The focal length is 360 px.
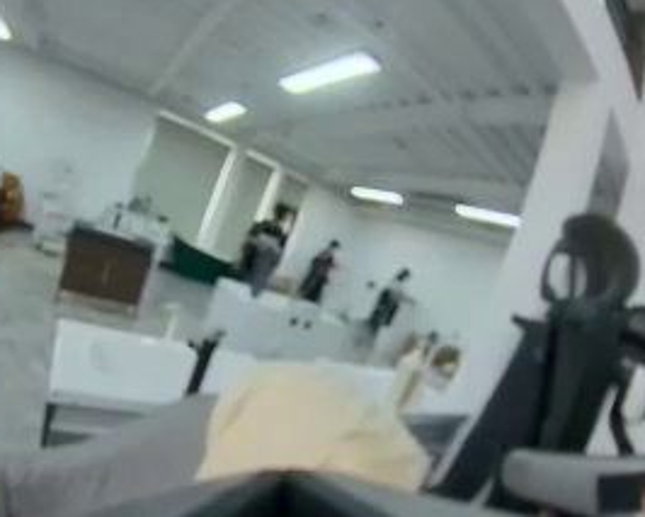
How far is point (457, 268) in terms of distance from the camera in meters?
4.896

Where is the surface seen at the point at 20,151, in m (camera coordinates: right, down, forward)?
(-3.883, -1.489, 3.781)

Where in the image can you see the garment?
(316, 428)

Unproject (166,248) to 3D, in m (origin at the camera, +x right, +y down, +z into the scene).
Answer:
(-2.460, -0.178, 5.435)

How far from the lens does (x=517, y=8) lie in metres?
1.739

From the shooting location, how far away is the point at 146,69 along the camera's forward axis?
4313mm

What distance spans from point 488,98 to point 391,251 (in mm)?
2984

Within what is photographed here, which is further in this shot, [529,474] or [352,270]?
[352,270]

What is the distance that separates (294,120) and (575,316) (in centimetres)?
484.4

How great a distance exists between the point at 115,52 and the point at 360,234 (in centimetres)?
433.2

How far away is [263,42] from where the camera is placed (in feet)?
10.218

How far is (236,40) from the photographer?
318.4cm

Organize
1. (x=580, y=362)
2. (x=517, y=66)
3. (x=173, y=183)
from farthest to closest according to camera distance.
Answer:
(x=173, y=183) → (x=517, y=66) → (x=580, y=362)

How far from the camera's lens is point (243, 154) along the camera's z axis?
517.3 centimetres

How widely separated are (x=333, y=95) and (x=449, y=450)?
11.474 feet

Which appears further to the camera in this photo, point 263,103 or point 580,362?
point 263,103

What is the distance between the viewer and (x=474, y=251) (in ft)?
15.721

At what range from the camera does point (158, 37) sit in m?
3.407
